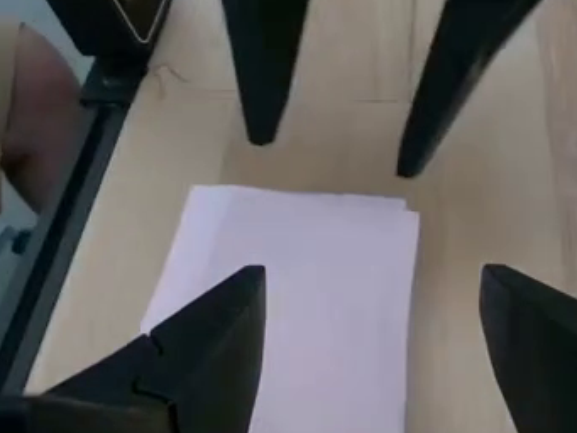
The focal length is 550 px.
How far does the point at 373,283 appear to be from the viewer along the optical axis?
0.166 m

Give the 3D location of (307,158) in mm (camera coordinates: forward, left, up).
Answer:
(196, -7, 21)

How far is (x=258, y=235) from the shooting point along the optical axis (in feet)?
0.556

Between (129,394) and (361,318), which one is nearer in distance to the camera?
(129,394)

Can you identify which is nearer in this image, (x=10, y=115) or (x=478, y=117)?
(x=478, y=117)

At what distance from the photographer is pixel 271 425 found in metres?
0.149

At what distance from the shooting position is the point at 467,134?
191 millimetres

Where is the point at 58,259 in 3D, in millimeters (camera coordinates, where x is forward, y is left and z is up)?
(188, 77, -14)

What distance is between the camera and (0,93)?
0.562 m

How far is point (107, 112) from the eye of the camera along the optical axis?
0.736ft

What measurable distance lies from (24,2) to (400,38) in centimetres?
176.9

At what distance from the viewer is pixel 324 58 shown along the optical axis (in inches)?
8.64

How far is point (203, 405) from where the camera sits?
0.230 feet

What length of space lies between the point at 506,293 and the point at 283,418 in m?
0.082

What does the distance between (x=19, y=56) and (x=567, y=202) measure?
56.2cm

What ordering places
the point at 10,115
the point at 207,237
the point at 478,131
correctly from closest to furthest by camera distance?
the point at 207,237
the point at 478,131
the point at 10,115

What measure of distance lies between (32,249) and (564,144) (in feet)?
0.612

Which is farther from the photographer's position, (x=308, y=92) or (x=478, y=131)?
(x=308, y=92)

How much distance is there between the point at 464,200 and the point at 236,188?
7.5 centimetres

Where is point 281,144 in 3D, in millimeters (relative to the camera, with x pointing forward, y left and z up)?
(201, 2, 27)

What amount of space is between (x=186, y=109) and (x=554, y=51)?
0.145m

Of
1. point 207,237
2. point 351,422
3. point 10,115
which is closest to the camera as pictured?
point 351,422

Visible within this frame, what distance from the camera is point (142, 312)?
176 millimetres
